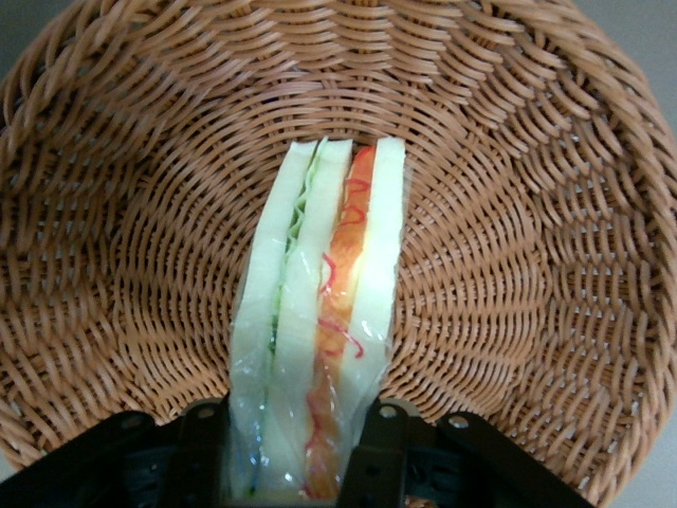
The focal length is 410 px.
Question: Can you tell how far point <53, 464> is from the camera (cm)?
Answer: Depth: 9.9 centimetres.

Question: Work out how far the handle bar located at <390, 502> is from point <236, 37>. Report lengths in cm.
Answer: No handle bar in view, so I can't say.

Question: How far is the round reddish-brown basket located at <508, 265> located from point <419, 293> (cm)?
Answer: Looks like 4.5 centimetres.

Question: Point to a sandwich, then give the depth in cm.
Answer: <328, 307>, 13.3 centimetres

Question: Along the viewing direction, how far away is point <555, 121> (cm)?
Answer: Around 16.3 centimetres.

